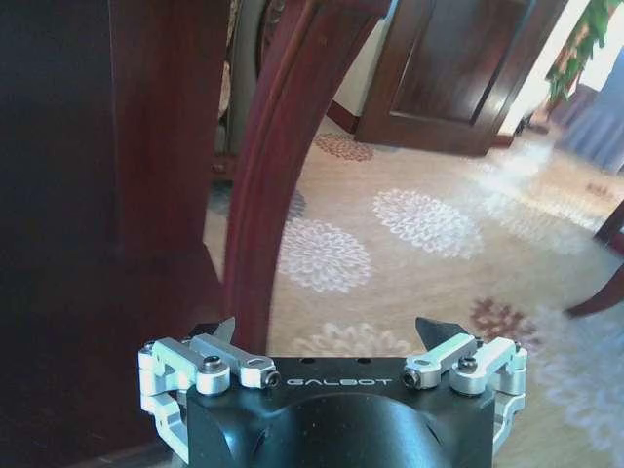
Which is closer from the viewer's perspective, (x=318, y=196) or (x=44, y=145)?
(x=44, y=145)

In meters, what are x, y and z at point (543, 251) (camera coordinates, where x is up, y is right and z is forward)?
(-0.057, 0.919, 1.482)

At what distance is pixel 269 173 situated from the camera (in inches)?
16.28

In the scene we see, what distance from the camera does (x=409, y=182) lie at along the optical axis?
5.482ft

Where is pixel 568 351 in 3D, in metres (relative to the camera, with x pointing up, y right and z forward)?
(-0.317, 0.718, 1.042)

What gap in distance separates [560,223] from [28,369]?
6.508ft

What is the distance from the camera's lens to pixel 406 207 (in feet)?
4.83

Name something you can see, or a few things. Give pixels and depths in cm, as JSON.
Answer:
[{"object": "curved table leg", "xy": [282, 165], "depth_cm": 41.2}]

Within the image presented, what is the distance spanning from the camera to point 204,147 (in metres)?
0.76

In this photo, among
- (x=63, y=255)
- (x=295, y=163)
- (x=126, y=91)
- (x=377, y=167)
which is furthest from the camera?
(x=377, y=167)

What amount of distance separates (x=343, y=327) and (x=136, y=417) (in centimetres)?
48.4

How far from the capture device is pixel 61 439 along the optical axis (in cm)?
52.3

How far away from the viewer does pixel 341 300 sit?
97.4 centimetres

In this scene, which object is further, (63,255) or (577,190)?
(577,190)

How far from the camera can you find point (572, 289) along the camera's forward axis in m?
1.31

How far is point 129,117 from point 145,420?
19.55 inches

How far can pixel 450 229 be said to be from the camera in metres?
1.43

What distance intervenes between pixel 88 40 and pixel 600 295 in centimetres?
136.9
